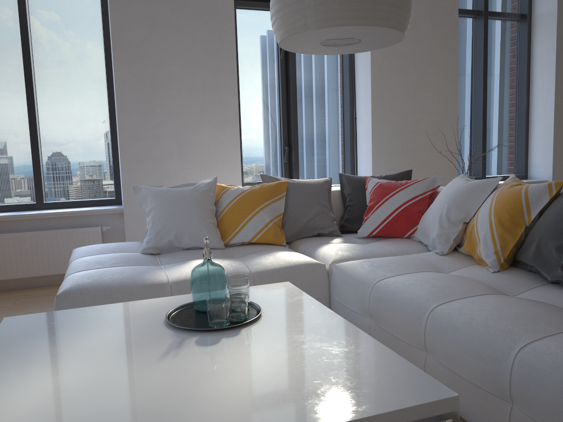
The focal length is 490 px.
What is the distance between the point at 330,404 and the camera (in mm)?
1067

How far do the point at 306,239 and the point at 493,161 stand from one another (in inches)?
141

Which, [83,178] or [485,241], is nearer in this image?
[485,241]

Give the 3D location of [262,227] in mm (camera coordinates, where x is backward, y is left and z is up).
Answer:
(-3027, 118, -104)

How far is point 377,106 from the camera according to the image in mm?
4655

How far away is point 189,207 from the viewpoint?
297 centimetres

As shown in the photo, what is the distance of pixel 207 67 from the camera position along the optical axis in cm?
408

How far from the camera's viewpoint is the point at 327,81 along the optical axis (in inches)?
195

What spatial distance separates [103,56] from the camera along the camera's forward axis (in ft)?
13.9

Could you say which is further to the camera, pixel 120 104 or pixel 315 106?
pixel 315 106

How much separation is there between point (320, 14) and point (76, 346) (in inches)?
55.9

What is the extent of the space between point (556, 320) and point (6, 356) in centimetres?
169

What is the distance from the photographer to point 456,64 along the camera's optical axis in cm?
491

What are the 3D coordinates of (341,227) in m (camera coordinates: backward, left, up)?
(-3.45, -0.43, -0.11)

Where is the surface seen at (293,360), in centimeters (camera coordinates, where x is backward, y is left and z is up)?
(-130, -3, -40)

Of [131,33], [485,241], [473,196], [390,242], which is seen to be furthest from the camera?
[131,33]

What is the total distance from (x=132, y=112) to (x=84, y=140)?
64 cm

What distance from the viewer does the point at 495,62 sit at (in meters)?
5.63

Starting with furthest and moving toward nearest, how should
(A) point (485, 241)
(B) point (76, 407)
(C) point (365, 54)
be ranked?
1. (C) point (365, 54)
2. (A) point (485, 241)
3. (B) point (76, 407)

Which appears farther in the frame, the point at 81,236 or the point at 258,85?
the point at 258,85

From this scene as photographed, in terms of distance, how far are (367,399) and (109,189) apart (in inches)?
148

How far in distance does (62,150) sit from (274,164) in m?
1.93

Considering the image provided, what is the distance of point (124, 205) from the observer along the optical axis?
3963 mm
